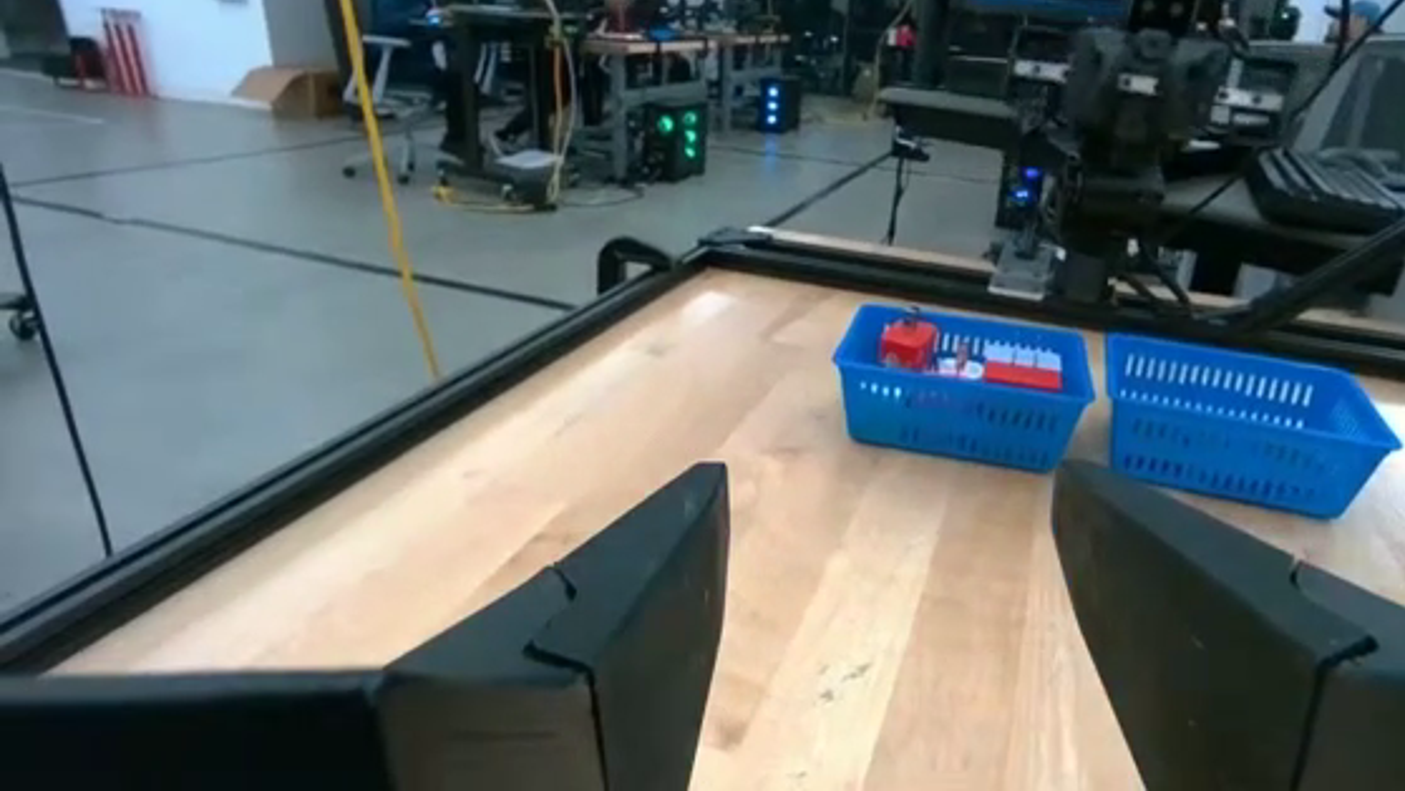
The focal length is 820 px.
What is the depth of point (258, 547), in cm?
37.4
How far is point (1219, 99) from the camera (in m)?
0.53
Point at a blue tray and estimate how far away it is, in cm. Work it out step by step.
Pixel: (970, 421)
Opposite edges: (839, 369), (1086, 406)
Apparent span = sqrt((1086 - 839)^2 + (406 - 369)^2) = 250 px
Physical span: about 14.1 cm
Depth = focal length * physical span / apparent span = 820 * 14.1 / 250 = 46.2 cm
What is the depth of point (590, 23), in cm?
443.3
